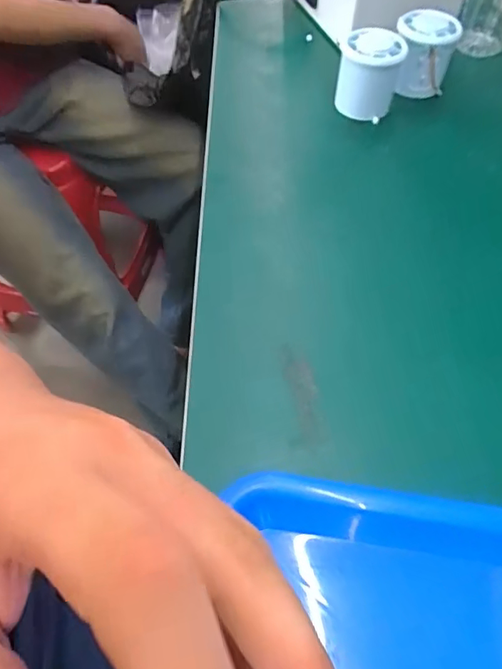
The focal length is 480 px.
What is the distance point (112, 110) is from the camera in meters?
0.780

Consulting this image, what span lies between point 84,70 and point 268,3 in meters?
0.388

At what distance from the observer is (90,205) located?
901mm

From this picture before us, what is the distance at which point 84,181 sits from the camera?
85.1 cm

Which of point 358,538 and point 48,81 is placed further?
point 48,81

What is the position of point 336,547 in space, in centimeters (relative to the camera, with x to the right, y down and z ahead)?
(4.3, 10.7, 24.4)

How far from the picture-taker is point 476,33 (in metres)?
0.538

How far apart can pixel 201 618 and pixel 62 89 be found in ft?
2.710

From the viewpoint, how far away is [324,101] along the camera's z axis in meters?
0.480

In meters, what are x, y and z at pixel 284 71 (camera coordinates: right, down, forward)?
(0.037, -0.291, 0.536)

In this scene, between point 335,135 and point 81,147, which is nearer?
point 335,135

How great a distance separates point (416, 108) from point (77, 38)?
57.5 cm

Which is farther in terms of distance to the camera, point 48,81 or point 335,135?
point 48,81

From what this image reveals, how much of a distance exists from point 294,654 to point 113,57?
1011 mm

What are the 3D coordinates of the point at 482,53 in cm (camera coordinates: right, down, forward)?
(25.4, -30.9, 53.2)

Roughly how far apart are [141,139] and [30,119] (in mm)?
170

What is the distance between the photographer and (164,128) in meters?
0.794

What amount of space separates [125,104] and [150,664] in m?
0.847

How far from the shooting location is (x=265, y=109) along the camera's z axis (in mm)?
488

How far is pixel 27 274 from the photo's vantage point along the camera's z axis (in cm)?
77.7

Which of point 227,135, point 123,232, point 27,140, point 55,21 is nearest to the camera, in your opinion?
point 227,135

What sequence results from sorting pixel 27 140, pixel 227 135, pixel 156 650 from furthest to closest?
pixel 27 140 > pixel 227 135 > pixel 156 650

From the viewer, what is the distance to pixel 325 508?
238 millimetres
